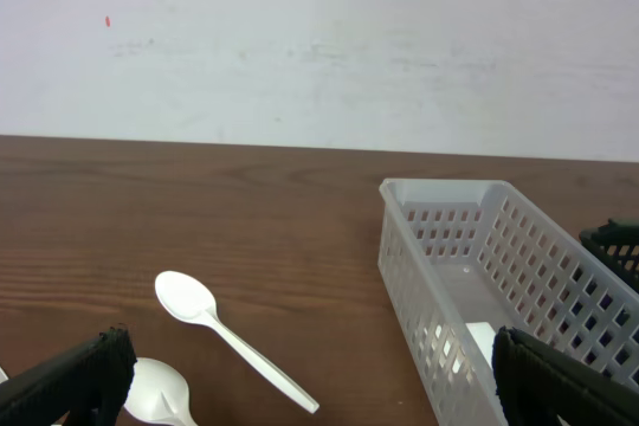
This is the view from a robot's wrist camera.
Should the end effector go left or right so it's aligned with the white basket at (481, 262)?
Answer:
Right, no doubt.
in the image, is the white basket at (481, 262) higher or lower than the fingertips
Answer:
The white basket at (481, 262) is higher in the image.
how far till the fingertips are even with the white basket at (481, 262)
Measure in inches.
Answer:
Roughly 9.9 in.
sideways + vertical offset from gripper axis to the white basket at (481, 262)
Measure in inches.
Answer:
Move 6.7 in right and 5.5 in down.
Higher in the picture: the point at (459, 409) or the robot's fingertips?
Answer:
The robot's fingertips are higher in the picture.
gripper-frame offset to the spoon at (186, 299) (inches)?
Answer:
Go 4.0 in left, 5.1 in down and 7.1 in forward.
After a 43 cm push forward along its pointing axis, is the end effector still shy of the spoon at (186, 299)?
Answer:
No.
